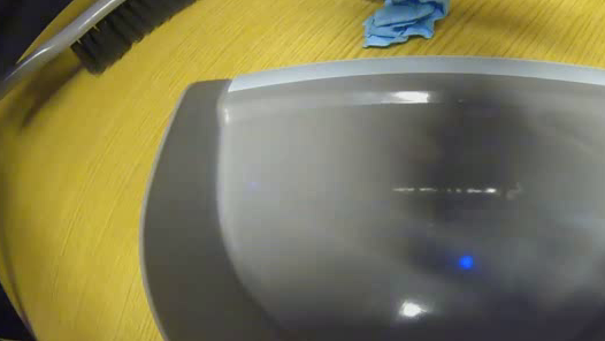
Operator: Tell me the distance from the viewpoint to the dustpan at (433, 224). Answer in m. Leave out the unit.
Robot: 0.143
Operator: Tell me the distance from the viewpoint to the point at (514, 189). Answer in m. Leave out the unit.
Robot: 0.136
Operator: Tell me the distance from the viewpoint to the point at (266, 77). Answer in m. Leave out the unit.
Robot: 0.176
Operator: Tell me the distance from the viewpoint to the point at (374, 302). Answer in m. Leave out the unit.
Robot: 0.139
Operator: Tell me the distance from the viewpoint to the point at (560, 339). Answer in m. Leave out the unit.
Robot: 0.108
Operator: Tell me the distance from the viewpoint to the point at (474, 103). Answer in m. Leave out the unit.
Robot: 0.147
